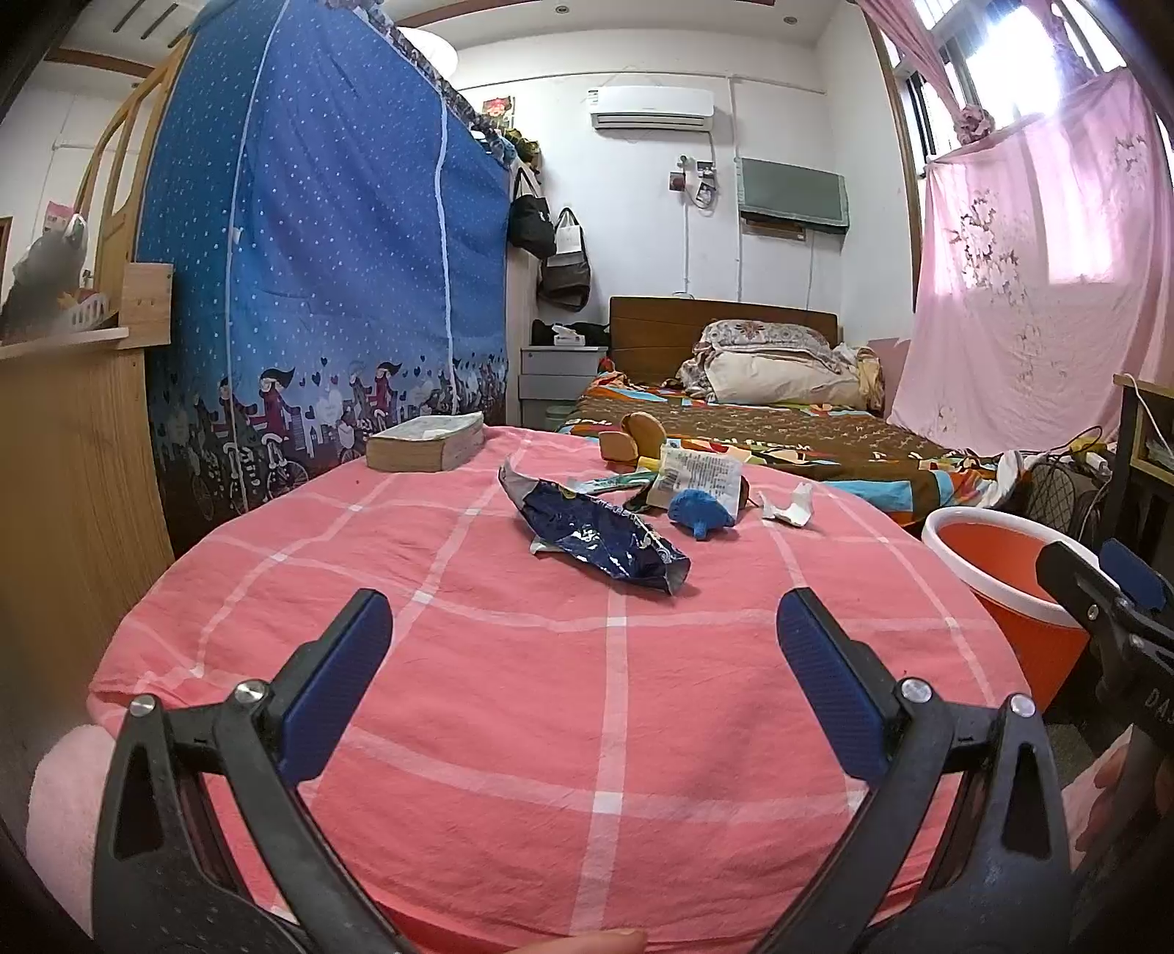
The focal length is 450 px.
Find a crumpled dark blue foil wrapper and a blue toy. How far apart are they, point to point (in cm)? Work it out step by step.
Crumpled dark blue foil wrapper: at (599, 533), depth ≈ 26.4 cm
Blue toy: at (701, 514), depth ≈ 28.7 cm
Difference across the image ≈ 6.9 cm
Depth difference = 28.7 − 26.4 = 2.3 cm
Straight-line distance = √(difference across the image² + depth difference²) = √(6.9² + 2.3²) = 7.3 cm
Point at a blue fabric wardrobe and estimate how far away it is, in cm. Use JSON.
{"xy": [316, 257], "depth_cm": 72.1}
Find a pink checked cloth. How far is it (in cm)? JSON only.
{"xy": [514, 698], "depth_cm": 16.7}
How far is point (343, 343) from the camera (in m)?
0.853
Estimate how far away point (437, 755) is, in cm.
13.2
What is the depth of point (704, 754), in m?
0.136
